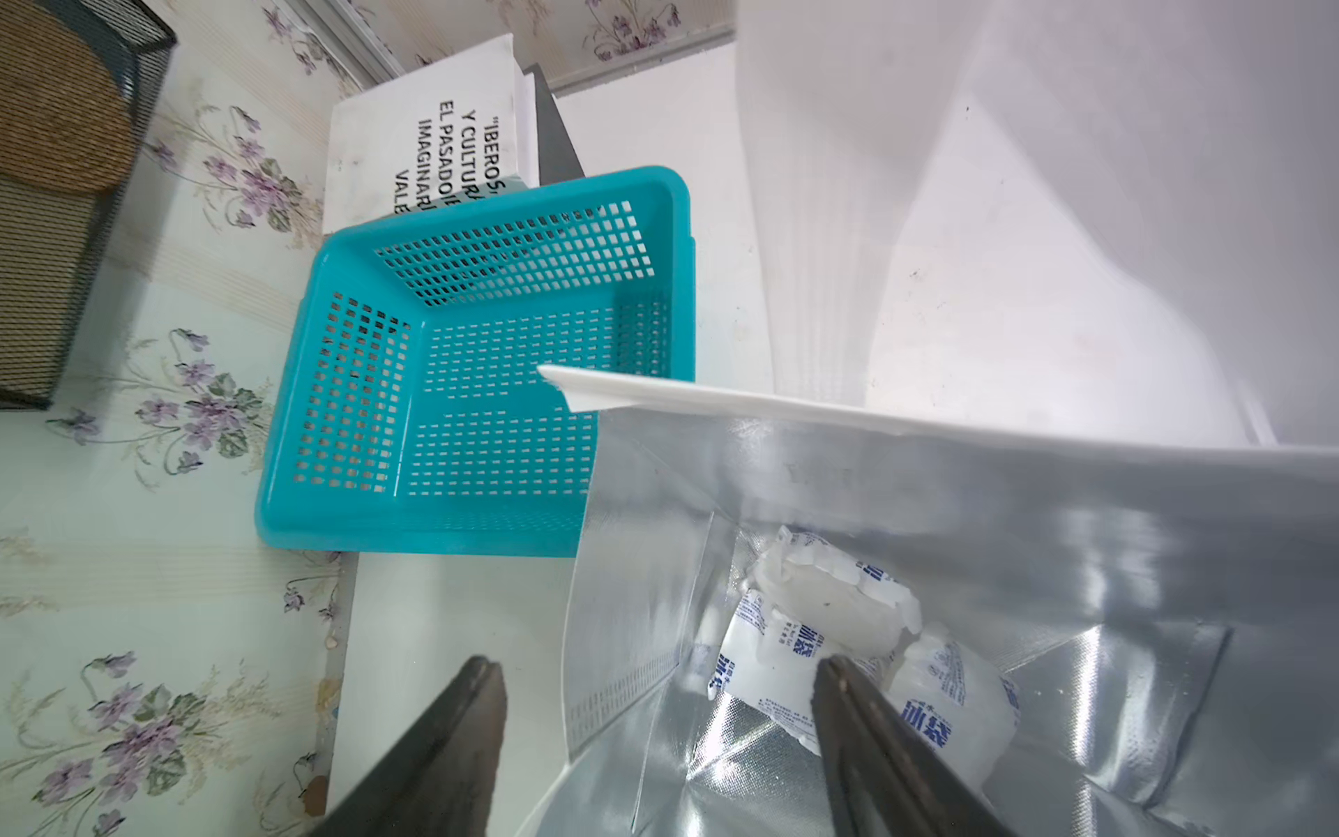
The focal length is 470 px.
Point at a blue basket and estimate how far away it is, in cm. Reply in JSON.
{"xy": [429, 451], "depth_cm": 46.6}
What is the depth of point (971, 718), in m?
0.27
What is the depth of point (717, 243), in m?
0.44
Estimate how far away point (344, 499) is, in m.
0.42
